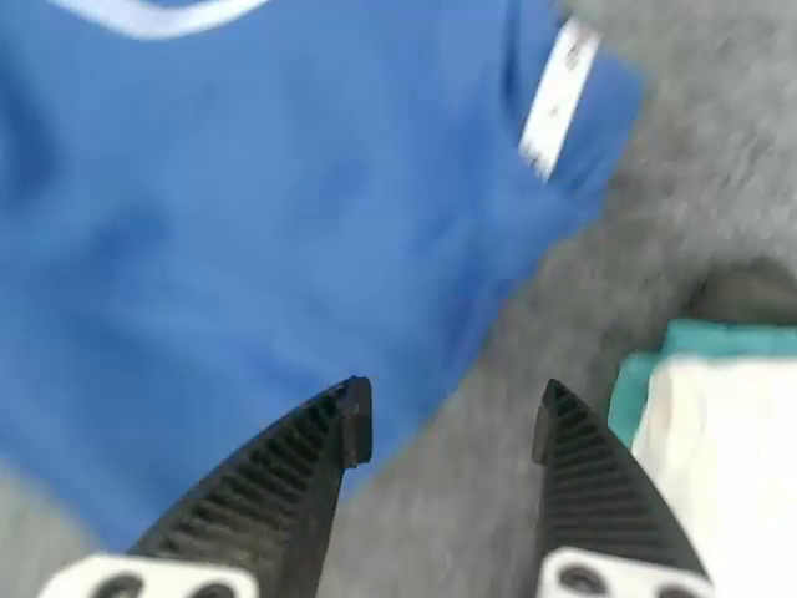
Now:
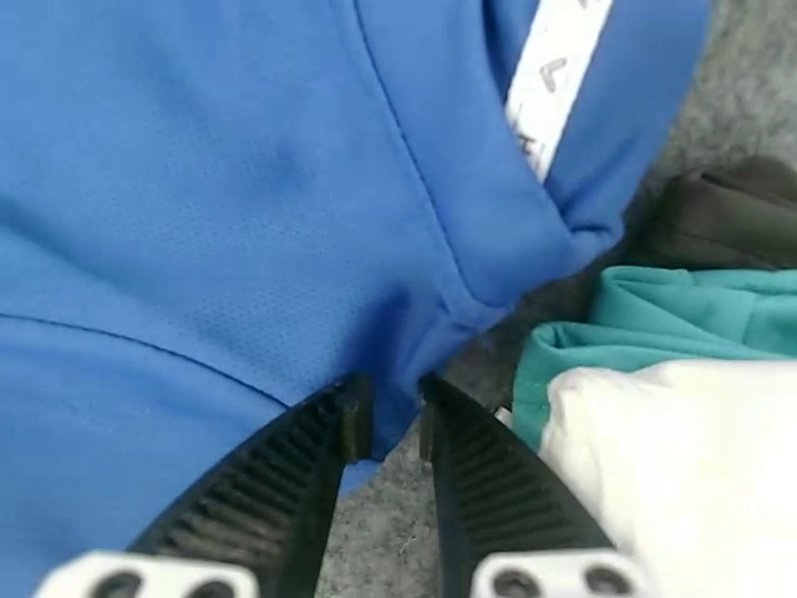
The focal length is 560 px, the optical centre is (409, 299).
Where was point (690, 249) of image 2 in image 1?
[728, 314]
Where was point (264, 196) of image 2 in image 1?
[448, 260]
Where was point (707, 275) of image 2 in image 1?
[740, 332]
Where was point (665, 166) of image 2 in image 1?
[705, 260]
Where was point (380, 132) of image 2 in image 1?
[529, 224]
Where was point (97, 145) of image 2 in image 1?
[343, 219]
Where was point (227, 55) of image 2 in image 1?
[436, 169]
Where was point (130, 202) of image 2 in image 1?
[358, 258]
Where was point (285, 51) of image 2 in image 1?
[473, 170]
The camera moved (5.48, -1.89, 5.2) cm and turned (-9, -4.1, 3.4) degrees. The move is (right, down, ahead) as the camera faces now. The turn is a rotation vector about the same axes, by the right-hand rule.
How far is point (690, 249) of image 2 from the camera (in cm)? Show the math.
In image 1: (728, 314)
Lens distortion: small
With the camera's turn undone = (728, 314) rotated by (9, 4.1, -3.4) degrees = (785, 203)
Shift in x = 785 − 690 = 95 px
Pixels from centre = 785 − 409 = 376 px
Depth = (focal length × move right − pixels from centre × move ahead) ÷ shift = (560 × 5.48 − 376 × 5.2) ÷ 95 = (3068.8 − 1955.2) ÷ 95 = 1113.6 ÷ 95 = 11.7 cm
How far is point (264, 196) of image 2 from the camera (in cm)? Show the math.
In image 1: (448, 260)
Lens distortion: small
With the camera's turn undone = (448, 260) rotated by (9, 4.1, -3.4) degrees = (485, 166)
Shift in x = 485 − 264 = 221 px
Pixels from centre = 485 − 409 = 76 px
Depth = (focal length × move right − pixels from centre × move ahead) ÷ shift = (560 × 5.48 − 76 × 5.2) ÷ 221 = (3068.8 − 395.2) ÷ 221 = 2673.6 ÷ 221 = 12.1 cm
